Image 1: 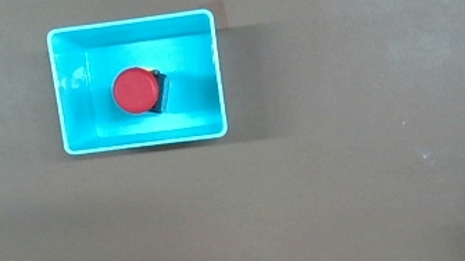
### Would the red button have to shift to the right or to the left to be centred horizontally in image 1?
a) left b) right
b

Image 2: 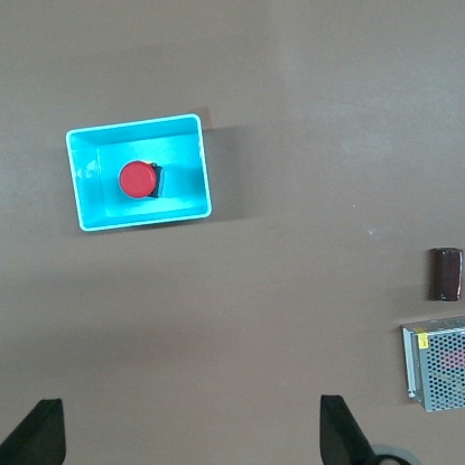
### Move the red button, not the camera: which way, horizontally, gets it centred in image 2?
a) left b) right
b

